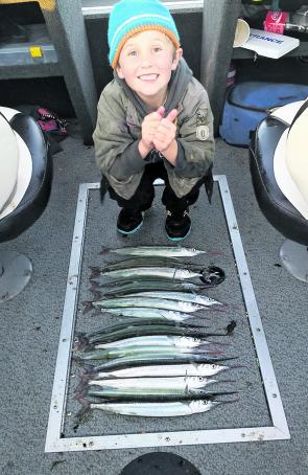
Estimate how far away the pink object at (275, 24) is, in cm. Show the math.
Edges: (263, 21), (287, 21)
Real span ≈ 15.0 cm
Apparent span = 287 - 263 = 24 px
Focal length ≈ 410 px
Distance from the camera = focal length × real span / apparent span = 410 × 15.0 / 24 = 256.2 cm
